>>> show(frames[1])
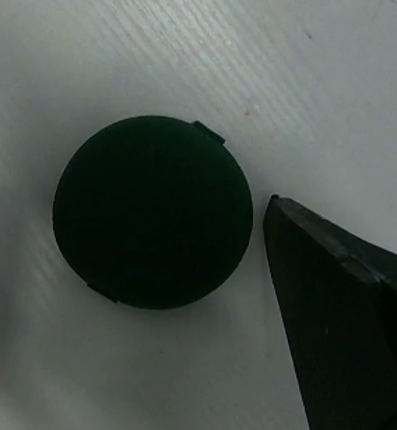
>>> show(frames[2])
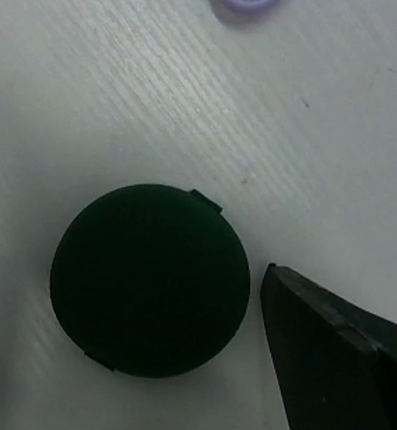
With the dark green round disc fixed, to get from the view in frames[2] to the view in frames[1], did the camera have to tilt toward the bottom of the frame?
Yes
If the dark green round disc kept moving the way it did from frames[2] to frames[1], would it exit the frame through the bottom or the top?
The top
